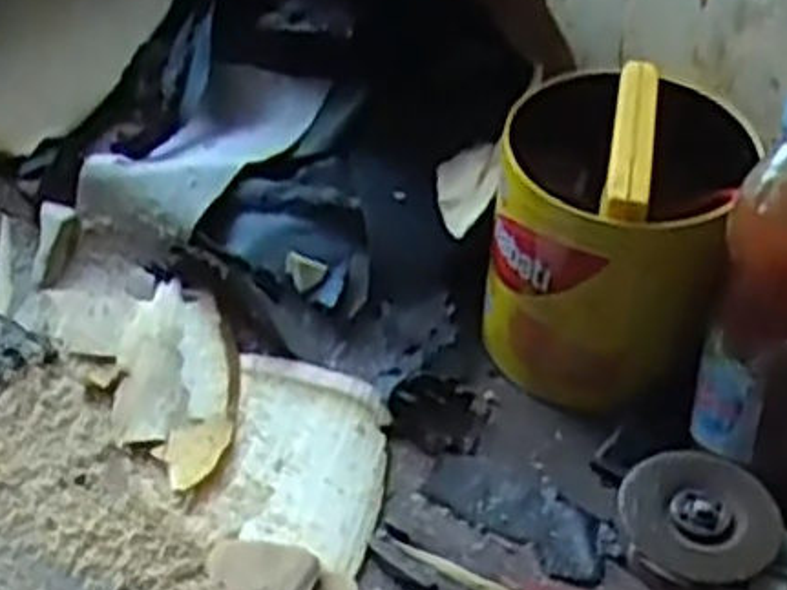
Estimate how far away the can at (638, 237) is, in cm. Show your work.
Edge pixels: (627, 62), (625, 405)
Physical span ≈ 21.6 cm
Span in the image = √((627 - 625)² + (405 - 62)²) = 343 px
Focal length ≈ 1180 px
Depth = focal length · physical span / span in the image = 1180 · 21.6 / 343 = 74.3 cm
